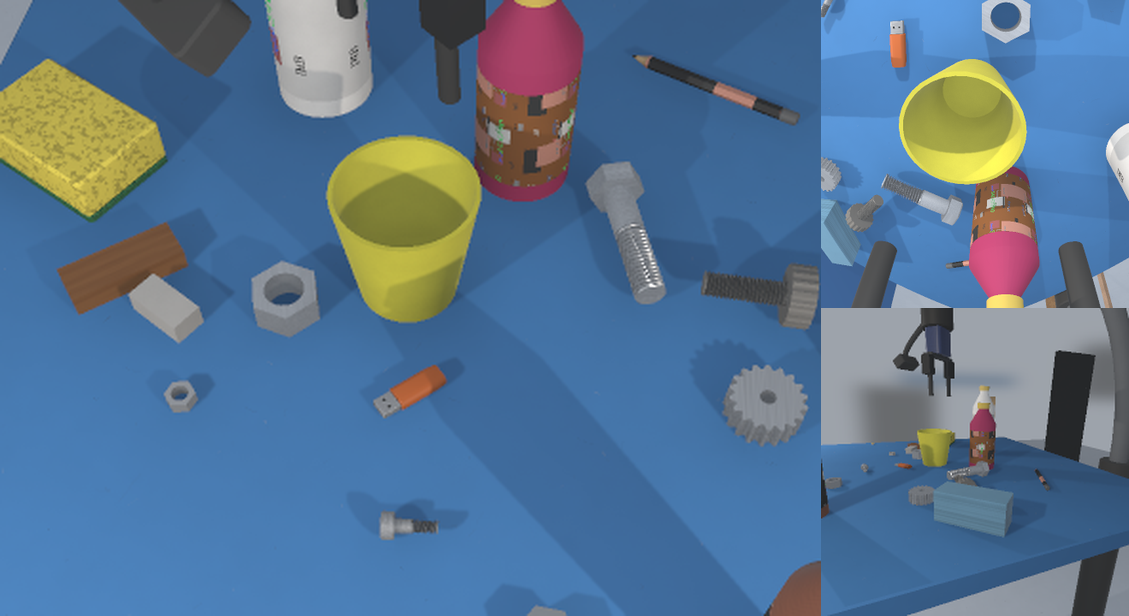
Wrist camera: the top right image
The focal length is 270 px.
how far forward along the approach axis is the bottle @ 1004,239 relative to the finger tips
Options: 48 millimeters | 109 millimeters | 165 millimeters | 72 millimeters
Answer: 72 millimeters
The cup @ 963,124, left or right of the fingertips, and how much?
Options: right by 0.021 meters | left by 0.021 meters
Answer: left by 0.021 meters
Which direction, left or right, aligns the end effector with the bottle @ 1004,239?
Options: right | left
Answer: right
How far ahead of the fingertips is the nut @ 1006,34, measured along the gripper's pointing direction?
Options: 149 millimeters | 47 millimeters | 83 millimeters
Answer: 149 millimeters
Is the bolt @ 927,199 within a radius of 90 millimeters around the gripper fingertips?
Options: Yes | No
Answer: No
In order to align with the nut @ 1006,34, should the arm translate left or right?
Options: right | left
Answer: right
